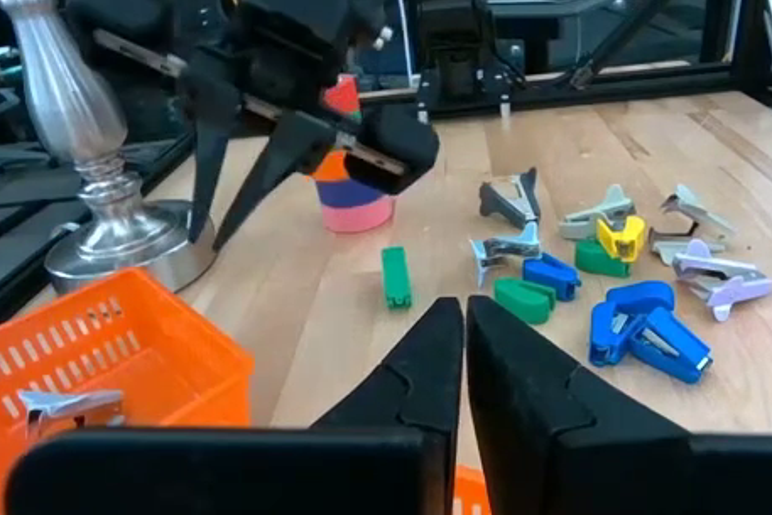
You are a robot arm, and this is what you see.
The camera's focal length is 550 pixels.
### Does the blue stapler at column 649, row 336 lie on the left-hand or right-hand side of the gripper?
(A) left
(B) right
B

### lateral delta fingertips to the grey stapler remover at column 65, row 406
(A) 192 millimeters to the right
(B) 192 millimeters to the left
B

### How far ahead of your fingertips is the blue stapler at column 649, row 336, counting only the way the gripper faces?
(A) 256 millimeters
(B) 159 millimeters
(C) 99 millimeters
B

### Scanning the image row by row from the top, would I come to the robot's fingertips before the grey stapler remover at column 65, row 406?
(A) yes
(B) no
A

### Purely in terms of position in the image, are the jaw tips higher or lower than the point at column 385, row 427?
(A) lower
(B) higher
B

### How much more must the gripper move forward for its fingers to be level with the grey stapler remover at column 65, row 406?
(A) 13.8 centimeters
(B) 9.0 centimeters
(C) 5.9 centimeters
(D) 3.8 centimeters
A

